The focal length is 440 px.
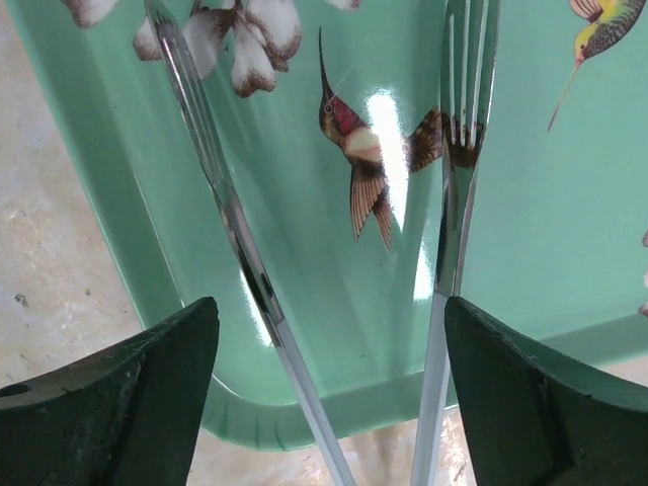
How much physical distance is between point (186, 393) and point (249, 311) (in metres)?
0.069

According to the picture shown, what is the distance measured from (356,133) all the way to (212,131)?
0.175 ft

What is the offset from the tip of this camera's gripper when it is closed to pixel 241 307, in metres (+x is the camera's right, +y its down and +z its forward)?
(-0.037, 0.005, 0.036)

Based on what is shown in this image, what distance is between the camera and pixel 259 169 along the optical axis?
16.7 centimetres

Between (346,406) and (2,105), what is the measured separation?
17.8 centimetres

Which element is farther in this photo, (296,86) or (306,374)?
(306,374)

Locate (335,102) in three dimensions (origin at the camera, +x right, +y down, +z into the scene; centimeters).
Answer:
(0.4, -5.2, 16.2)

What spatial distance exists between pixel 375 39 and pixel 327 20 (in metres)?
0.018

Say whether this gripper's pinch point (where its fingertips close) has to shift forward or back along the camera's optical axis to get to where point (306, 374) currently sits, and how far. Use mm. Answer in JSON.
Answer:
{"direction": "forward", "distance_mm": 34}

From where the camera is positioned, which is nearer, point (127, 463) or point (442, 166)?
point (127, 463)

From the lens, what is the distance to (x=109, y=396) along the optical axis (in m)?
0.079

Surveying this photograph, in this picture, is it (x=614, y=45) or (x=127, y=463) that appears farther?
(x=614, y=45)

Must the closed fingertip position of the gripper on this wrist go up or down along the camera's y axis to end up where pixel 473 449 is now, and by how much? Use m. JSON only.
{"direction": "down", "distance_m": 0.035}

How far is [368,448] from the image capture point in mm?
216

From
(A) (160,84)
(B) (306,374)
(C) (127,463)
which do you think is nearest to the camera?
(C) (127,463)

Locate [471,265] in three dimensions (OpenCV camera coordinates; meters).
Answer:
(0.064, 0.010, 0.187)

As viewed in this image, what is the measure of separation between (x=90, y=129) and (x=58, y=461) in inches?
4.98

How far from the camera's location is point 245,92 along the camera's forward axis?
0.159 metres

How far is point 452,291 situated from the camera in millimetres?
178

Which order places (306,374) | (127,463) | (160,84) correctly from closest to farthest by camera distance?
(127,463), (160,84), (306,374)

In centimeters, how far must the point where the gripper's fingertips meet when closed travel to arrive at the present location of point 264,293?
3.7

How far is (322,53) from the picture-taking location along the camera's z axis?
0.157 metres

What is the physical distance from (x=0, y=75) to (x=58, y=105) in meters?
0.021

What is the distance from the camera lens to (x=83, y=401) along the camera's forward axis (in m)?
0.071

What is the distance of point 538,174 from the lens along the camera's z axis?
0.580ft

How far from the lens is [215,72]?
15.6 centimetres

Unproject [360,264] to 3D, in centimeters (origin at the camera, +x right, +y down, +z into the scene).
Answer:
(1.6, 0.9, 18.3)
